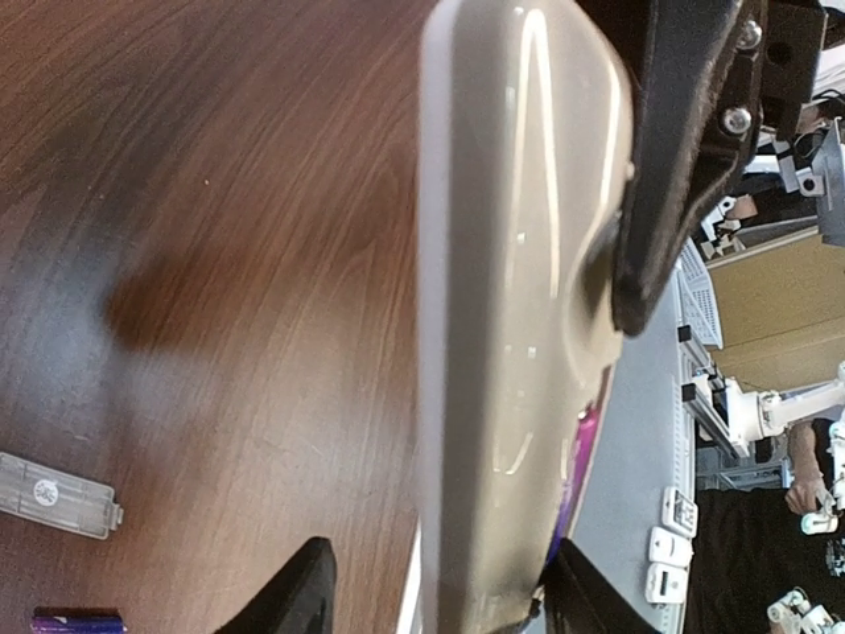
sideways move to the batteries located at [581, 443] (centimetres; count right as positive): +2
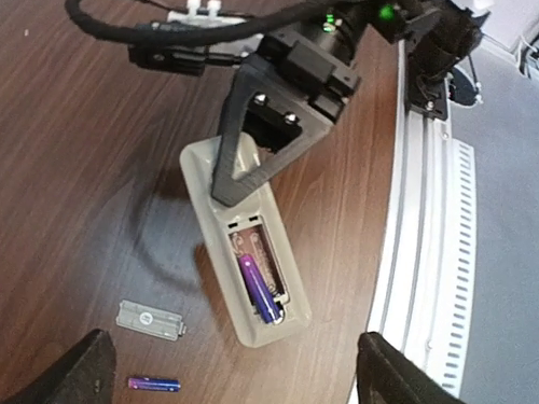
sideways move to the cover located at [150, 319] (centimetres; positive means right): -7
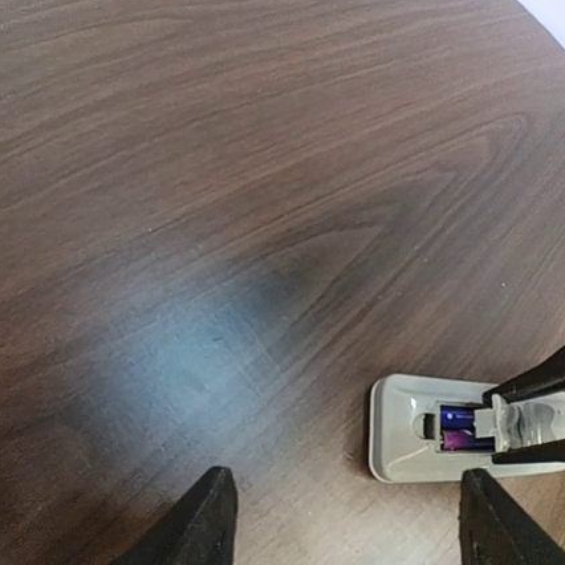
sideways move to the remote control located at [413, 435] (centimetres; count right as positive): +3
